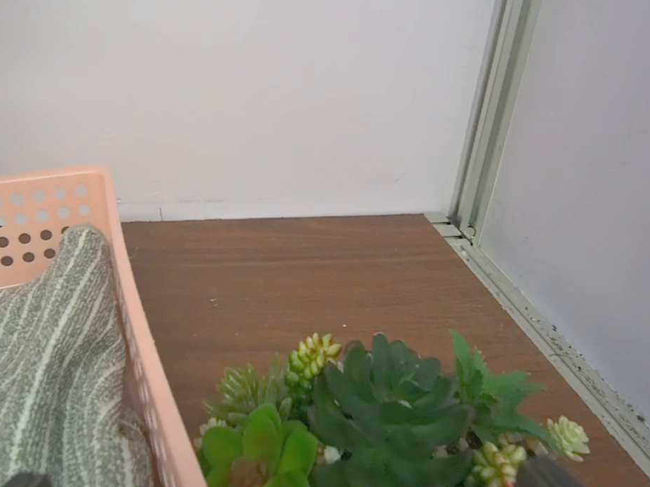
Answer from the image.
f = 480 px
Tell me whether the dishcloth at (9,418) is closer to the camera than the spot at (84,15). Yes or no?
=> yes
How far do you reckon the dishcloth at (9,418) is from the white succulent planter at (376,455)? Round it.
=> around 7 in
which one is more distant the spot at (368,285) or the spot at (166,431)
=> the spot at (368,285)
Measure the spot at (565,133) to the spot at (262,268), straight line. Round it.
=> around 11 in
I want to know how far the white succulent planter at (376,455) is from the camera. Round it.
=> around 8 in
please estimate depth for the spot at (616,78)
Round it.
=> around 16 in
